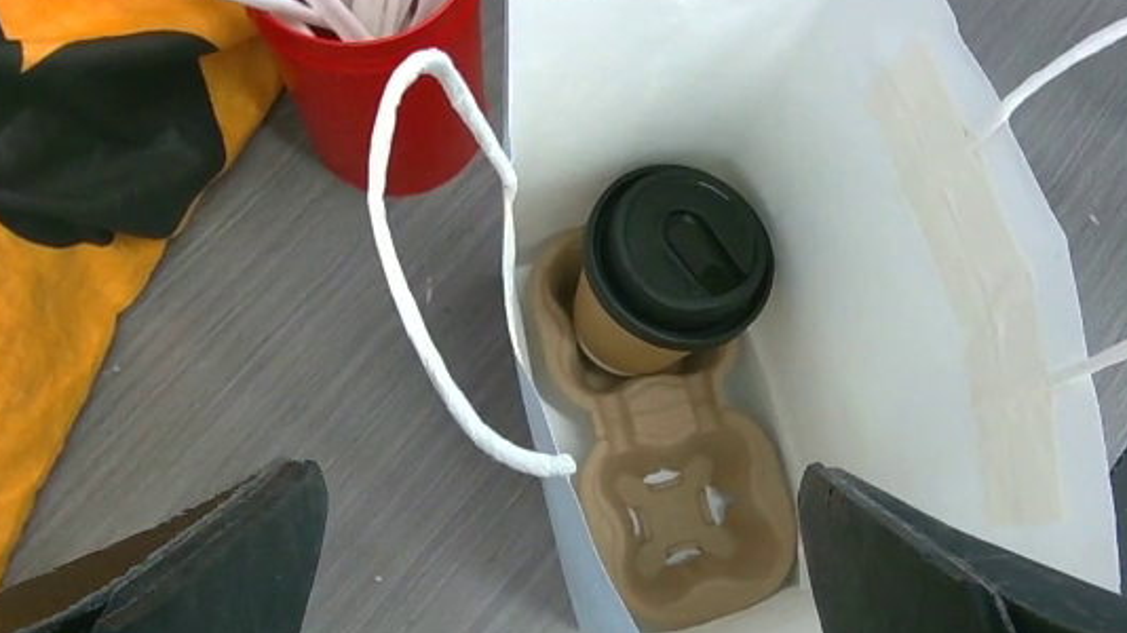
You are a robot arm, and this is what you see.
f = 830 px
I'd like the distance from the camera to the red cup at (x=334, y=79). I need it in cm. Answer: 36.8cm
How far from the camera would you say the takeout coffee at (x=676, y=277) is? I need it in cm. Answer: 35.5cm
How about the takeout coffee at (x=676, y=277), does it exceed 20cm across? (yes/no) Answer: No
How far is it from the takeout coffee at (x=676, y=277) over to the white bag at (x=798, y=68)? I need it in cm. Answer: 9.7cm
